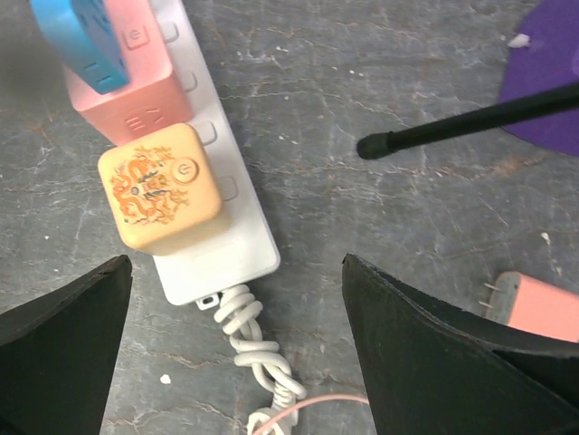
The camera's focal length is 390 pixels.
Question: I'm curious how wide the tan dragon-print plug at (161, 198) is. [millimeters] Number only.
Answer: 55

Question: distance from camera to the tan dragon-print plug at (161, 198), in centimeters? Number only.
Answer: 20.1

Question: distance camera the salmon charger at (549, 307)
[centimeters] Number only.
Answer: 24.2

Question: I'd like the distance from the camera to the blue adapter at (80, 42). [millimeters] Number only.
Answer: 162

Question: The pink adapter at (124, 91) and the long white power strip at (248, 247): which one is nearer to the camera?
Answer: pink adapter

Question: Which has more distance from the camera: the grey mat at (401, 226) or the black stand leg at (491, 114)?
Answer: grey mat

